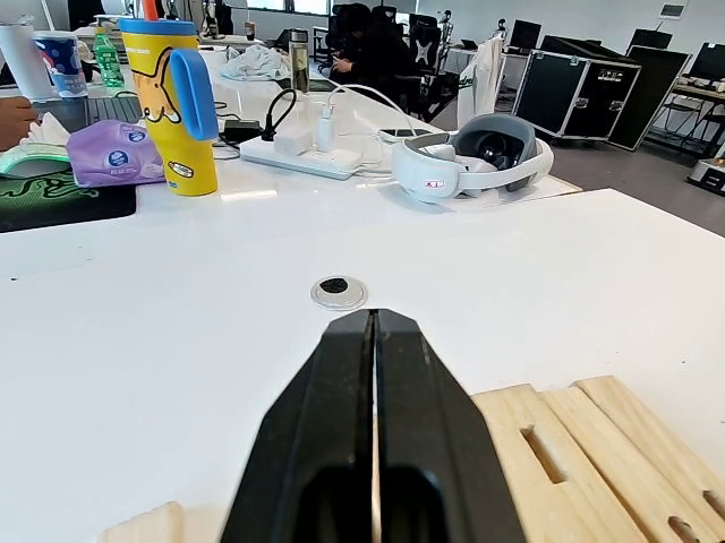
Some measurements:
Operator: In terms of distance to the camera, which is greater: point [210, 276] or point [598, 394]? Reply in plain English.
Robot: Between point [210, 276] and point [598, 394], the object deeper in the scene is point [210, 276].
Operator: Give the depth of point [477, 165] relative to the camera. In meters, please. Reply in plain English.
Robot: In camera coordinates, point [477, 165] has a depth of 0.581 m.
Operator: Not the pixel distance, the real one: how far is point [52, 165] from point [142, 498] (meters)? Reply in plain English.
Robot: From point [52, 165] to point [142, 498] it is 0.592 m.
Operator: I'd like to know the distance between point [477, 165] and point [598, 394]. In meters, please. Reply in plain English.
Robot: A straight line from point [477, 165] to point [598, 394] would be 0.440 m long.
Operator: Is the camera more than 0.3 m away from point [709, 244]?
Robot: Yep
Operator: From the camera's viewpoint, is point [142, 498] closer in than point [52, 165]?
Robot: Yep
